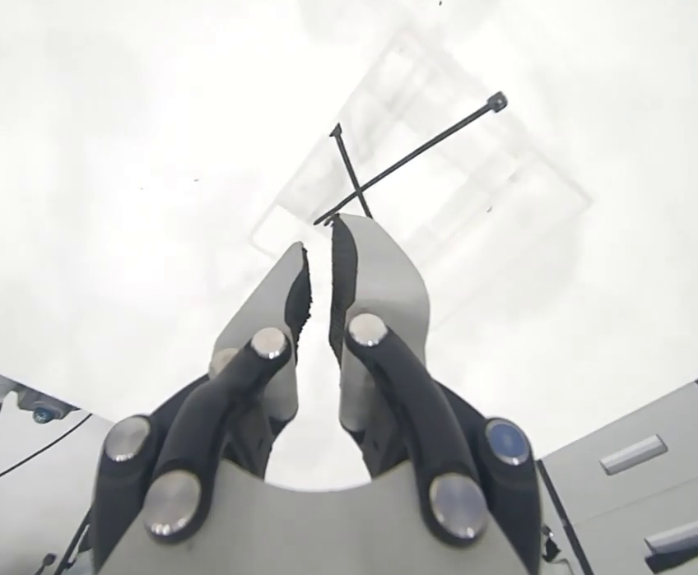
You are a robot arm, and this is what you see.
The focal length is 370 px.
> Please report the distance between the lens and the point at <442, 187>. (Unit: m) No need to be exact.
Roughly 0.17 metres.
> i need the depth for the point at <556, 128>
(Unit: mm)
151 millimetres or so.
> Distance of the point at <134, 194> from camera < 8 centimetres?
No
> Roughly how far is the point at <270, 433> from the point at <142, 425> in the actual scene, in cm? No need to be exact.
That's roughly 3 centimetres.
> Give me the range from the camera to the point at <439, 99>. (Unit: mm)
Approximately 145 millimetres.
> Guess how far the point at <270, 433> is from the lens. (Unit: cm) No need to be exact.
About 9 centimetres from the camera.
